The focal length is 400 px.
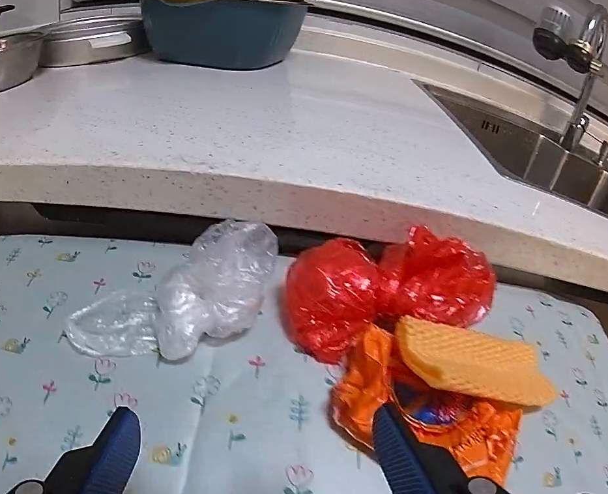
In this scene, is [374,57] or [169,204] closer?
[169,204]

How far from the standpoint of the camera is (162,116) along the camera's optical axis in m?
0.36

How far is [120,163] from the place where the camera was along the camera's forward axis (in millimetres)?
278

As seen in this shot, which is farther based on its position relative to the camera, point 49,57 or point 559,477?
point 49,57

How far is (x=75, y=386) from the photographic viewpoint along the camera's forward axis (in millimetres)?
204

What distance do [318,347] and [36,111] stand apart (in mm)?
389

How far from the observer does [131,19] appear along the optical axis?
0.54m

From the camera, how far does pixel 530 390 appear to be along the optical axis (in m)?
0.23

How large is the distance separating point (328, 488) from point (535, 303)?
11.32 inches

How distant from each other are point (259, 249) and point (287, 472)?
134 millimetres

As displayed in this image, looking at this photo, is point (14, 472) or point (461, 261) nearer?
point (14, 472)

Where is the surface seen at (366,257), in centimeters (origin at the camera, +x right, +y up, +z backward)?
(4.4, -0.7, -28.3)

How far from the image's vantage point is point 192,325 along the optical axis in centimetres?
22.8

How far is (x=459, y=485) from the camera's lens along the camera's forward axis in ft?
0.24

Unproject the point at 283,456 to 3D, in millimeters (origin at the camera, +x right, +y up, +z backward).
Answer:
(-9, -113, -197)

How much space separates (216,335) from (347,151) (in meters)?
0.21

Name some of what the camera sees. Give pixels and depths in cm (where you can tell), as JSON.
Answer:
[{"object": "yellow wafer pack", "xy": [474, 361], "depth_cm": 23.0}, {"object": "orange wrapper", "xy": [479, 438], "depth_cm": 20.1}, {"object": "red bag", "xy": [373, 285], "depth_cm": 26.0}, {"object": "clear plastic bag", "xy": [197, 296]}]

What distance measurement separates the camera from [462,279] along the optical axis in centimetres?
26.0
